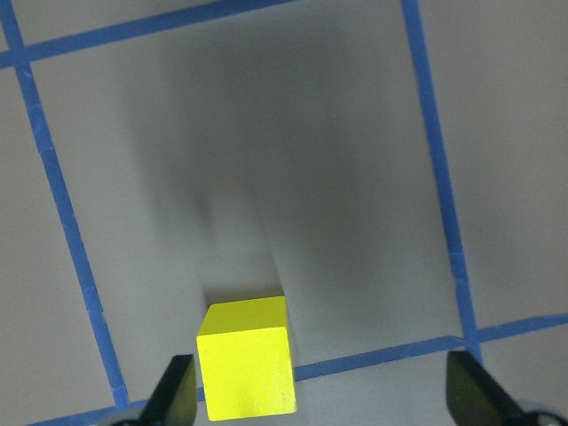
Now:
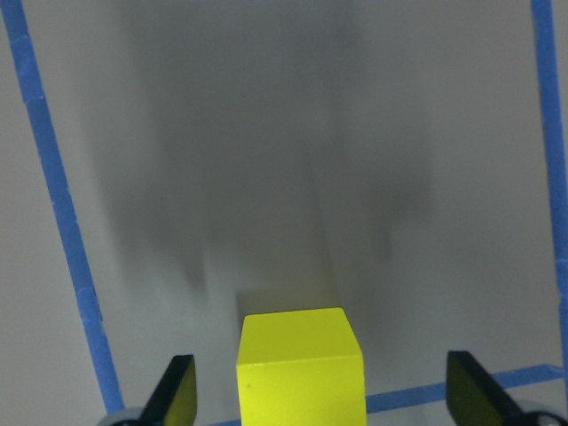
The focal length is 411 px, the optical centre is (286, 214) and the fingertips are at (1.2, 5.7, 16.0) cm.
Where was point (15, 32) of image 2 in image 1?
[31, 101]
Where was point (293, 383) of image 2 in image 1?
[238, 348]
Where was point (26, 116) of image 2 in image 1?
[40, 162]
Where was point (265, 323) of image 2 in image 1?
[224, 308]
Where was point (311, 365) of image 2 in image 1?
[253, 334]
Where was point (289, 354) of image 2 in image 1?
[235, 328]
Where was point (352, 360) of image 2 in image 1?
[283, 330]
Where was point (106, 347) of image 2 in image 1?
[106, 332]
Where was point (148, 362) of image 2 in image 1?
[139, 342]
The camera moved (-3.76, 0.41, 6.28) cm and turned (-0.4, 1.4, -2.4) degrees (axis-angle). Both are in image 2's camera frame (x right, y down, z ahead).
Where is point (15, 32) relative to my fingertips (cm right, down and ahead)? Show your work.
Same point in image 1: (31, 101)
Lens distortion: small
Corrected for the turn = (31, 101) rotated by (0.4, -1.4, 2.4) degrees = (21, 85)
Disparity in y = 85 - 32 = 53 px
Pixels from centre = 85 - 214 = -129 px
Depth = (focal length * move down - pixels from centre * move ahead) / disparity = (411 * 0.41 - (-129) * 6.28) / 53 = (168.51 - (-810.12)) / 53 = 978.63 / 53 = 18.5 cm
Right of the camera = (x - centre x) * depth / focal length = (15 - 286) * 18.5 / 411 = -12.2 cm
Down from the camera = (y - centre y) * depth / focal length = (32 - 214) * 18.5 / 411 = -8.2 cm
Offset = (right, down, depth) - fingertips = (-12.2, -8.2, 18.5) - (1.2, 5.7, 16.0) = (-13.4, -13.9, 2.5) cm
Between the fingers? no
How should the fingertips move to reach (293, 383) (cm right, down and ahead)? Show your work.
Same point in image 1: (238, 348)
Lens distortion: small
Corrected for the turn = (238, 348) rotated by (0.4, -1.4, 2.4) degrees = (222, 343)
Disparity in x = 222 - 293 = -71 px
Pixels from centre = 222 - 286 = -64 px
Depth = (focal length * move right - pixels from centre * move ahead) / disparity = (411 * (-3.76) - (-64) * 6.28) / (-71) = (-1545.36 - (-401.92)) / (-71) = -1143.44 / (-71) = 16.1 cm
Right of the camera = (x - centre x) * depth / focal length = (293 - 286) * 16.1 / 411 = 0.3 cm
Down from the camera = (y - centre y) * depth / focal length = (383 - 214) * 16.1 / 411 = 6.6 cm
Offset = (right, down, depth) - fingertips = (0.3, 6.6, 16.1) - (1.2, 5.7, 16.0) = (-0.9, 0.9, 0.1) cm
Between the fingers? yes
